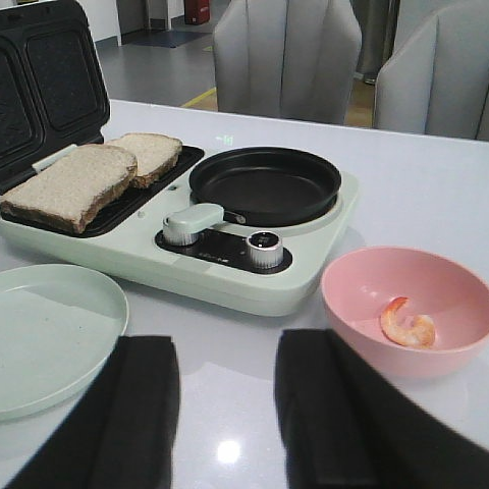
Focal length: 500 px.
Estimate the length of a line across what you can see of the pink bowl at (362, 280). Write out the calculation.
Real size ≈ 13.0 cm
Edge pixels: (348, 254), (469, 360)
Size in pixels = √((469 - 348)² + (360 - 254)²) = 161 px
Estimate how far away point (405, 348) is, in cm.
34.4
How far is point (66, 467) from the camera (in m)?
0.070
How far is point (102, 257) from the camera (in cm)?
47.8
